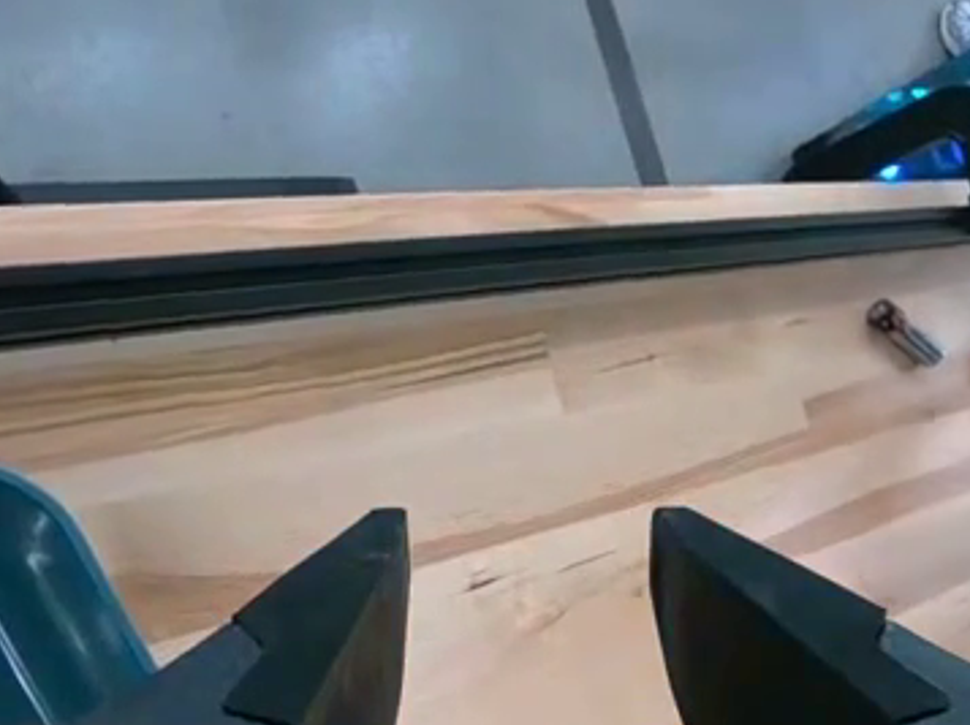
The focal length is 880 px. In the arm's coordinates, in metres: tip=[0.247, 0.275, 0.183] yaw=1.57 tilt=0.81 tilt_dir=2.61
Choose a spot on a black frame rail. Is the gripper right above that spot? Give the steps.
Black frame rail: at (406, 286)
Going straight down, the gripper lands at: (205, 638)
Offset right in the picture ≈ 0.060 m
Offset up in the picture ≈ 0.127 m
Picture right, in the arm's axes = (cos(yaw), sin(yaw)) = (cos(1.57), sin(1.57)) = (0.001, 1.000)
Picture up, in the arm's axes = (-sin(yaw), cos(yaw)) = (-1.000, 0.001)
Move = offset right · picture right + offset up · picture up = 0.060 · (0.001, 1.000) + 0.127 · (-1.000, 0.001) = (-0.127, 0.060) m
Goal = tip + move = (0.247, 0.275) + (-0.127, 0.060) = (0.120, 0.335) m
Distance to move = √((-0.127)² + 0.060²) = 0.140 m
Lined up (within 0.02 m)? 0.140 ≥ 0.02, so no
